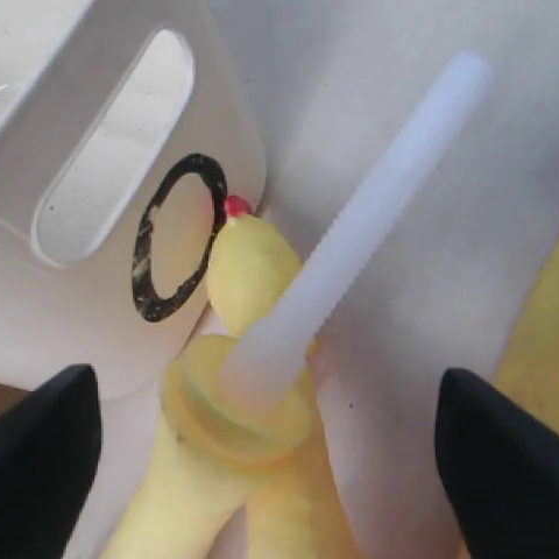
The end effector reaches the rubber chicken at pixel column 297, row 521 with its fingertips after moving 0.7cm to the right, 4.1cm down and 1.1cm forward.
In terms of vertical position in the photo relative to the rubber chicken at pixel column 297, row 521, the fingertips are further up.
